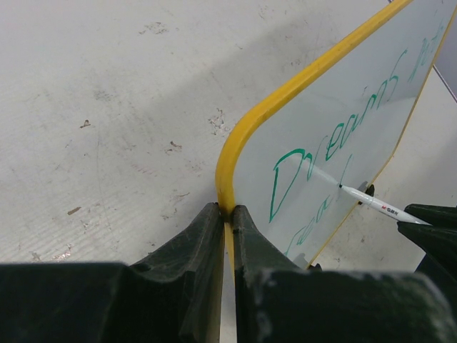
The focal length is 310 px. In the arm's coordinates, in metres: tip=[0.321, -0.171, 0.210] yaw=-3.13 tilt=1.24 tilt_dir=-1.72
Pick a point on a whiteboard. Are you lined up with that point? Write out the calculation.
Whiteboard: pixel (244, 136)
Spot straight below the gripper: (152, 245)
Gap right in the image ≈ -0.009 m (measured parallel to the ground, though from here the point appears right of the landing spot)
Gap up in the image ≈ 0.023 m
Image right, in the arm's axes = (cos(yaw), sin(yaw)) = (cos(-3.13), sin(-3.13)) = (-1.000, -0.012)
Image up, in the arm's axes = (-sin(yaw), cos(yaw)) = (0.012, -1.000)
Move = gap right × image right + gap up × image up = -0.009 × (-1.000, -0.012) + 0.023 × (0.012, -1.000) = (0.009, -0.023) m
New position = tip + move = (0.321, -0.171) + (0.009, -0.023) = (0.330, -0.194) m
Distance to move = √(0.009² + (-0.023)²) = 0.025 m
Lined up (within 0.02 m)? 0.025 ≥ 0.02, so no
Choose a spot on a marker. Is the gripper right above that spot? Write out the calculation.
Marker: pixel (380, 206)
Spot straight below the gripper: (152, 245)
Gap right in the image ≈ 0.175 m
Gap up in the image ≈ 0.032 m
Image right, in the arm's axes = (cos(yaw), sin(yaw)) = (cos(-3.13), sin(-3.13)) = (-1.000, -0.012)
Image up, in the arm's axes = (-sin(yaw), cos(yaw)) = (0.012, -1.000)
Move = gap right × image right + gap up × image up = 0.175 × (-1.000, -0.012) + 0.032 × (0.012, -1.000) = (-0.175, -0.034) m
New position = tip + move = (0.321, -0.171) + (-0.175, -0.034) = (0.146, -0.205) m
Distance to move = √((-0.175)² + (-0.034)²) = 0.178 m
Lined up (within 0.02 m)? 0.178 ≥ 0.02, so no
